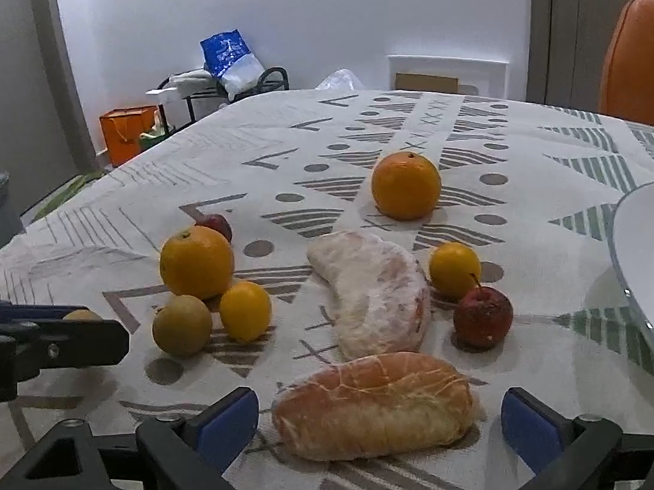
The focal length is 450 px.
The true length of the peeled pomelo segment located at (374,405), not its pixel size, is 7.1 centimetres.
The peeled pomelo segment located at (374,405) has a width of 3.5 centimetres.
